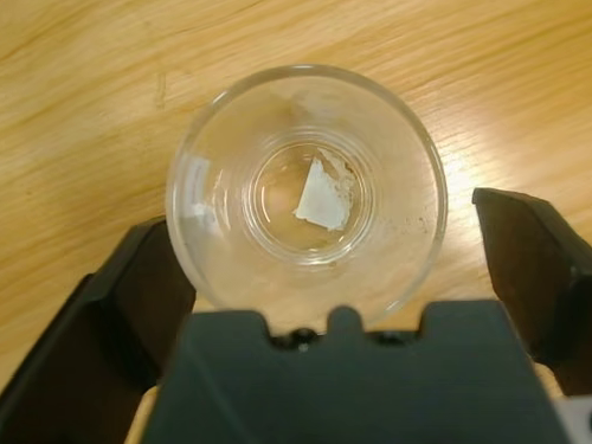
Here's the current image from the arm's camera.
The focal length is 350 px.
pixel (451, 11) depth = 160 mm
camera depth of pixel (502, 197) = 98 mm
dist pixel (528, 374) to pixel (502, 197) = 68 mm
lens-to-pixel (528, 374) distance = 43 mm
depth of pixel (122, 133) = 169 mm
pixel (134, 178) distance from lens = 172 mm
